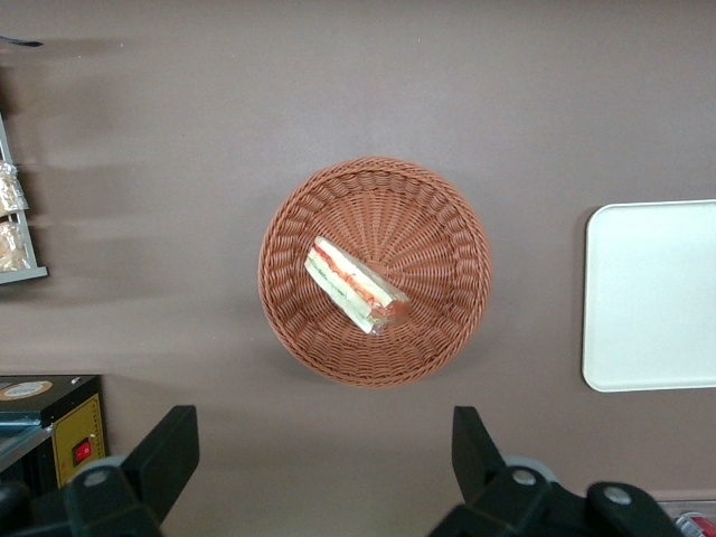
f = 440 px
> Report fingertip-to-sandwich range. (Unit: centimeters) Answer in a sentence.
The gap between the jaw tips and the sandwich is about 34.0 centimeters.
> how much do we shift the wrist sideways to center the fingers on the round reddish-brown basket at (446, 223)
(Unit: centimeters) Answer in a sentence.
To be in line with the round reddish-brown basket, the fingertips should slide 12.7 centimeters to the right.
> How far is the round reddish-brown basket in front of your fingers, counting only the gripper's forward direction (centimeters)? Answer in a sentence.
The round reddish-brown basket lies ahead of the gripper tips, along the gripper axis, by 41.8 centimeters.
